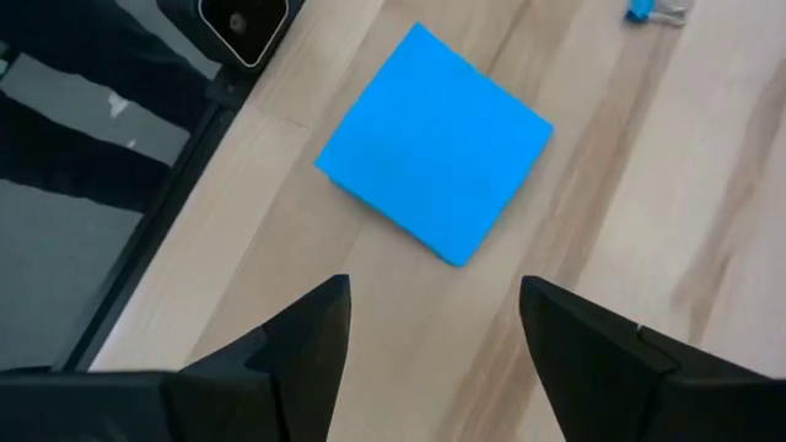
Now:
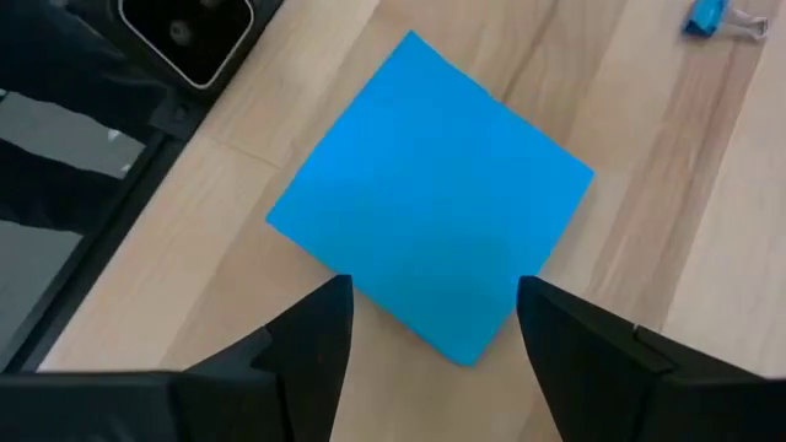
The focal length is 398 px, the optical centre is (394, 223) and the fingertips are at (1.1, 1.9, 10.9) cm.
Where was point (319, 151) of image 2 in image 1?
[354, 114]
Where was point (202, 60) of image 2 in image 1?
[250, 45]
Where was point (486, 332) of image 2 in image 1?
[472, 240]
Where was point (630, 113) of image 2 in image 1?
[582, 82]
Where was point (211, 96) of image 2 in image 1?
[256, 73]
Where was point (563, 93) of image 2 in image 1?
[533, 69]
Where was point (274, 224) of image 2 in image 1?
[321, 167]
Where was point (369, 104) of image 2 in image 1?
[389, 80]
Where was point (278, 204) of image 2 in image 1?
[323, 152]
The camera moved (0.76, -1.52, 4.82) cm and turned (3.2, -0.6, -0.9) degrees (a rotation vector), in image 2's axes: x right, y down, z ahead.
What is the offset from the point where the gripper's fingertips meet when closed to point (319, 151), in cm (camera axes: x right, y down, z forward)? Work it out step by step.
Match in image 1: (354, 114)
Lens distortion: small
Without the rotation = (354, 114) rotated by (-3.2, 0.6, 0.9) degrees = (360, 137)
Disparity in x = 360 − 319 = 41 px
Pixels from centre = 360 − 394 = -34 px
Depth = (focal length × move right − pixels from centre × move ahead) / disparity = (398 × 0.76 − (-34) × 4.82) / 41 = (302.48 − (-163.88)) / 41 = 466.36 / 41 = 11.4 cm
Right of the camera = (x − centre x) × depth / focal length = (319 − 394) × 11.4 / 398 = -2.1 cm
Down from the camera = (y − centre y) × depth / focal length = (151 − 223) × 11.4 / 398 = -2.1 cm
Offset = (right, down, depth) − fingertips = (-2.1, -2.1, 11.4) − (1.1, 1.9, 10.9) = (-3.2, -4.0, 0.5) cm
If I closed now, would that point be between the fingertips? no
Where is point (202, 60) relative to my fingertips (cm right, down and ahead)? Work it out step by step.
Match in image 1: (250, 45)
Lens distortion: small
Without the rotation = (250, 45) rotated by (-3.2, 0.6, 0.9) degrees = (261, 70)
Disparity in x = 261 − 202 = 59 px
Pixels from centre = 261 − 394 = -133 px
Depth = (focal length × move right − pixels from centre × move ahead) / disparity = (398 × 0.76 − (-133) × 4.82) / 59 = (302.48 − (-641.06)) / 59 = 943.54 / 59 = 16.0 cm
Right of the camera = (x − centre x) × depth / focal length = (202 − 394) × 16.0 / 398 = -7.7 cm
Down from the camera = (y − centre y) × depth / focal length = (60 − 223) × 16.0 / 398 = -6.6 cm
Offset = (right, down, depth) − fingertips = (-7.7, -6.6, 16.0) − (1.1, 1.9, 10.9) = (-8.8, -8.5, 5.1) cm
If I closed now, would that point be between the fingertips? no
